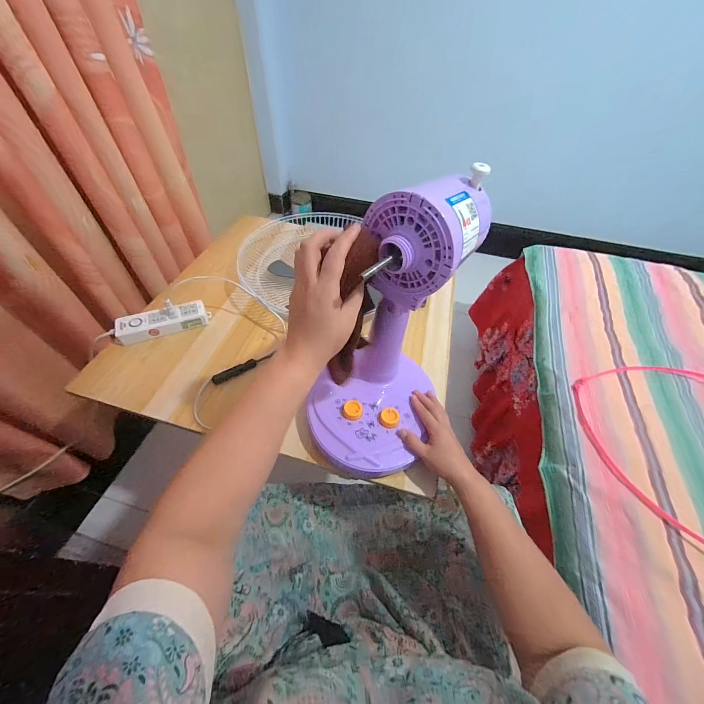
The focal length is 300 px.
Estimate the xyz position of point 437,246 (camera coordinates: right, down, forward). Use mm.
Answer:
(80, -98, 283)

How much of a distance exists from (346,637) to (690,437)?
74.1 centimetres

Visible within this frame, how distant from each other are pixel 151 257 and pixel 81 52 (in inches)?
16.47

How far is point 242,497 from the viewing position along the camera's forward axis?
28.8 cm

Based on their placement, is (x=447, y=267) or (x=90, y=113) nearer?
(x=447, y=267)

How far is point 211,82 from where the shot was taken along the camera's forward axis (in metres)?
1.511

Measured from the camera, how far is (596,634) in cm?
31.2

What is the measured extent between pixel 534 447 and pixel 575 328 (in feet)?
1.176

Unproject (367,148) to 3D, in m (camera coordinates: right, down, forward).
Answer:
(0.106, -1.407, 2.093)

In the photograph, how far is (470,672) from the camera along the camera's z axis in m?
0.298

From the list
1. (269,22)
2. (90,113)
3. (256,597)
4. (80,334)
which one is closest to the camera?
(256,597)

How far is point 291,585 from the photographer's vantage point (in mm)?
486

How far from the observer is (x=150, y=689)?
17.6cm

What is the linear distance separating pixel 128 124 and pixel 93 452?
2.995 feet

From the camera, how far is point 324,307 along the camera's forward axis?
0.981ft

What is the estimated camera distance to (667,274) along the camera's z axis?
945 millimetres

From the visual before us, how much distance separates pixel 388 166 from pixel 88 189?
2133 mm

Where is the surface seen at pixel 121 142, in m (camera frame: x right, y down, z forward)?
(-0.544, -0.495, 0.714)

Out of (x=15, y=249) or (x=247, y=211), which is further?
(x=247, y=211)

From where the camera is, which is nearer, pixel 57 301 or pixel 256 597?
pixel 256 597

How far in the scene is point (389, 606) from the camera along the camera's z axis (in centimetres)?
49.8

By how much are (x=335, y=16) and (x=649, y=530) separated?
2.366m

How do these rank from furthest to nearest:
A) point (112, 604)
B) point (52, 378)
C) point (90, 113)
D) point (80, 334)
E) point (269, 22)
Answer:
point (269, 22)
point (52, 378)
point (80, 334)
point (90, 113)
point (112, 604)
